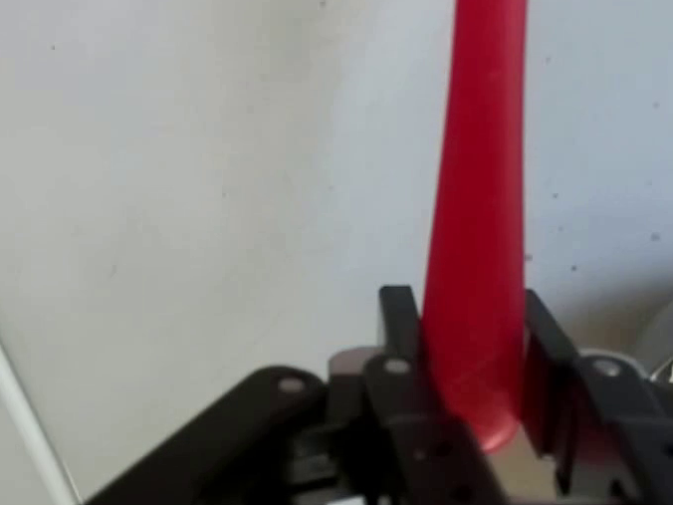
[request] ok so the surface at (386, 45) and the surface at (421, 329), which one is further away from the camera in this shot
[reply] the surface at (386, 45)
[request] What's the spatial distance between the surface at (421, 329) and the surface at (542, 390)? A rough figure will do.
[reply] about 3 centimeters
[request] Determine the distance from the surface at (112, 311) to the surface at (252, 335). A rough figure will do.
[reply] about 5 centimeters
